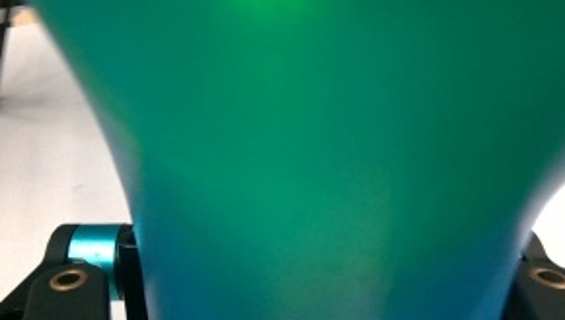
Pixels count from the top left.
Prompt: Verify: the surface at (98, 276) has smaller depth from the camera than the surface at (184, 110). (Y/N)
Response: N.

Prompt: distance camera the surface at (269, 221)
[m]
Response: 0.05

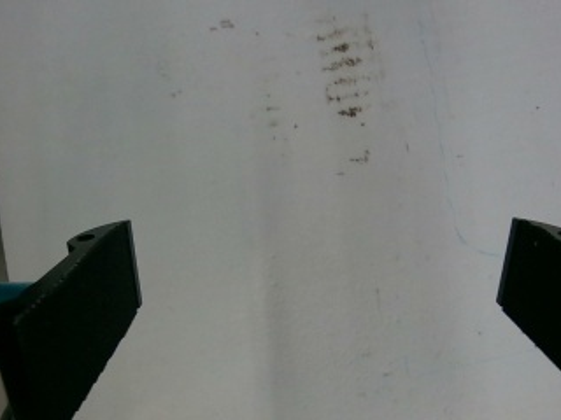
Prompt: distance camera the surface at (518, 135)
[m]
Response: 0.28

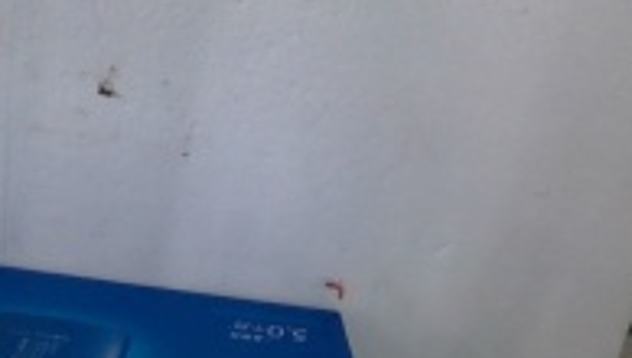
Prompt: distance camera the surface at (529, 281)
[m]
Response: 0.34

